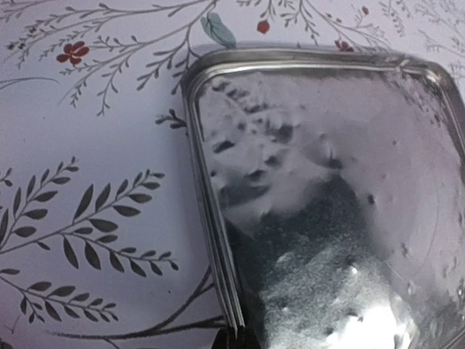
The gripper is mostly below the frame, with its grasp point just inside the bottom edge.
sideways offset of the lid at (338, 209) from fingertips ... right 0.044 m
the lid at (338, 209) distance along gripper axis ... 0.041 m
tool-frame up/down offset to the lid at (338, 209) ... up 0.031 m
